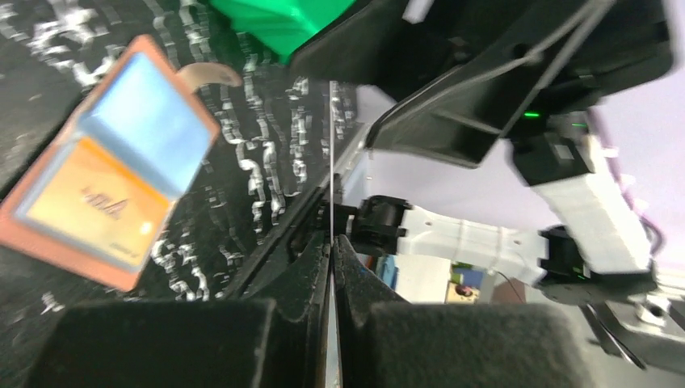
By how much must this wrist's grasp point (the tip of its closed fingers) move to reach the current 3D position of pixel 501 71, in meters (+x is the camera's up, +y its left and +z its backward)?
(0.077, -0.080, -0.013)

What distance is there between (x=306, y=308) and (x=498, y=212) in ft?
2.658

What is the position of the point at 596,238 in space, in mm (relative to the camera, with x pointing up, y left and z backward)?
(-44, -279, -370)

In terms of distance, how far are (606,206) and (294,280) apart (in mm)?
364

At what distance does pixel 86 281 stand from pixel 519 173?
0.347 m

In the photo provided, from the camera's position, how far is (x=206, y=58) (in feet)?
1.023

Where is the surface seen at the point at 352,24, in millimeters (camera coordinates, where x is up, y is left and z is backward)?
(97, -9, -196)

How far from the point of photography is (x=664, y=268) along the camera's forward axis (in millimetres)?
696

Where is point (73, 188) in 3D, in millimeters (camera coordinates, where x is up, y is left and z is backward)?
(5, 159, -208)

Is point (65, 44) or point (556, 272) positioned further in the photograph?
point (556, 272)

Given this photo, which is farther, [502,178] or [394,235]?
[502,178]

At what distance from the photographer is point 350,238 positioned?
53.6cm

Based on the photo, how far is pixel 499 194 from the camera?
76.2 cm

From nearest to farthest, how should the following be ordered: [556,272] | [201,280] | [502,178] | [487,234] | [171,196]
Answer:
[171,196], [201,280], [556,272], [487,234], [502,178]

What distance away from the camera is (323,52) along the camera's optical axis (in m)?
0.195

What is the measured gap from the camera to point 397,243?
1.667 ft

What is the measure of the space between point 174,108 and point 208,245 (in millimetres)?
140

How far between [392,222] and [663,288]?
25.62 inches

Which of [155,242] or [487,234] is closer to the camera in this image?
[155,242]

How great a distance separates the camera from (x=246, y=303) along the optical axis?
0.034m

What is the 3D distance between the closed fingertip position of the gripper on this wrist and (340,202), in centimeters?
52.4

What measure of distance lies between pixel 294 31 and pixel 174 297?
0.880 feet

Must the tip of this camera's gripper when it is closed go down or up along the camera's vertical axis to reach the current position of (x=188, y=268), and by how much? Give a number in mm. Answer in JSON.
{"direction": "down", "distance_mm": 49}

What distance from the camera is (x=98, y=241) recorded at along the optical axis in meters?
0.226

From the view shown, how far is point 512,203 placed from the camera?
0.761 m

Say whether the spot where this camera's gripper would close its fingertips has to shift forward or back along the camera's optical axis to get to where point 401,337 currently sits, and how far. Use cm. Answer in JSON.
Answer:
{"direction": "back", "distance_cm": 11.8}

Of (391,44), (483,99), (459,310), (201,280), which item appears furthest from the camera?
(201,280)
